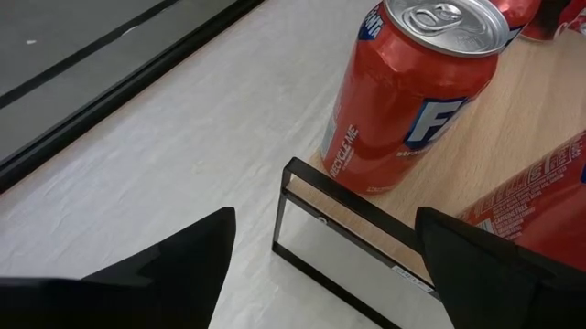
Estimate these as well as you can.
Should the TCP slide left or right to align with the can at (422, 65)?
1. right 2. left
1.
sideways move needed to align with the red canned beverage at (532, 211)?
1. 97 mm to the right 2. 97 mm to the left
1.
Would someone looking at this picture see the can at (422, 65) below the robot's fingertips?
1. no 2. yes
1.
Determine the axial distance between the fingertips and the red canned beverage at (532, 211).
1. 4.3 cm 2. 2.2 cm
2.
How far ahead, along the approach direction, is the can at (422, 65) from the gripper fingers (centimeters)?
2.9 cm
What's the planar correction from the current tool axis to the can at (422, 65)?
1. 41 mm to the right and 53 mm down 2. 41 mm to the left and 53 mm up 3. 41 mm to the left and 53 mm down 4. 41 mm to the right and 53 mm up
4.
